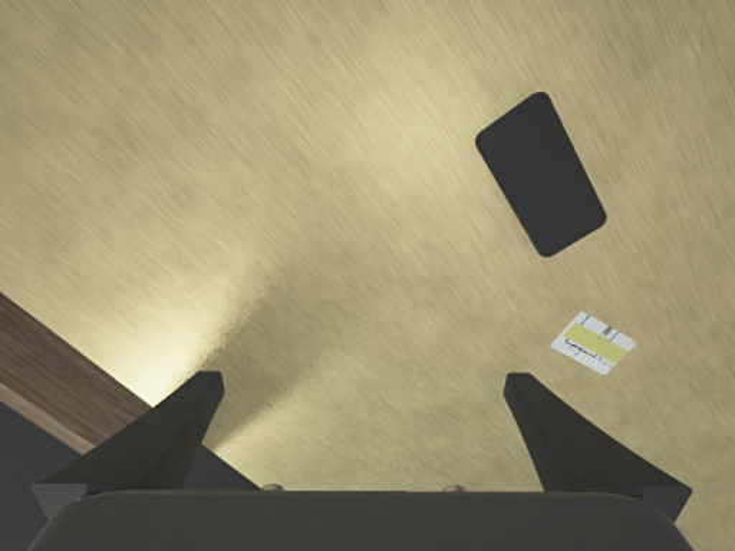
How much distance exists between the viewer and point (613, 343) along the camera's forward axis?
426 mm

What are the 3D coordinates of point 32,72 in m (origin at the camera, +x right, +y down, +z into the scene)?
(-0.294, -0.178, 0.321)

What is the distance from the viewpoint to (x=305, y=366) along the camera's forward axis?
44.2 cm

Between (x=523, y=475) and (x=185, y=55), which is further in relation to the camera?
(x=523, y=475)

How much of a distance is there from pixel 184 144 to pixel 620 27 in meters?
0.394

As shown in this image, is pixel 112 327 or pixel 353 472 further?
pixel 353 472

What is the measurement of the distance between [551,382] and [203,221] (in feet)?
1.447

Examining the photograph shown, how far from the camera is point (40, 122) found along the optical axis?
1.107 ft

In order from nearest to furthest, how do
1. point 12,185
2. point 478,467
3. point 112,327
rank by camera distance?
point 12,185 → point 112,327 → point 478,467

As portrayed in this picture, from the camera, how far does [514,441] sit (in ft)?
1.597

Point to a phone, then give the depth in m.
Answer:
(541, 175), 0.345 m

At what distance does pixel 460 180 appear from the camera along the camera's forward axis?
35.5 centimetres

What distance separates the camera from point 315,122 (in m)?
0.336

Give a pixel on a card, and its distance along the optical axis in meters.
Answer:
[593, 343], 0.426 meters

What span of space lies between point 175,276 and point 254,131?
179 mm

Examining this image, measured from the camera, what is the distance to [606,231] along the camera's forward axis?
375mm

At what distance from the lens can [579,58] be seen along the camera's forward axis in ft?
1.034

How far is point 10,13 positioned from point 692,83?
58.4 centimetres

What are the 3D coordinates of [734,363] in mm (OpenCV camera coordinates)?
(437, 105, 437)
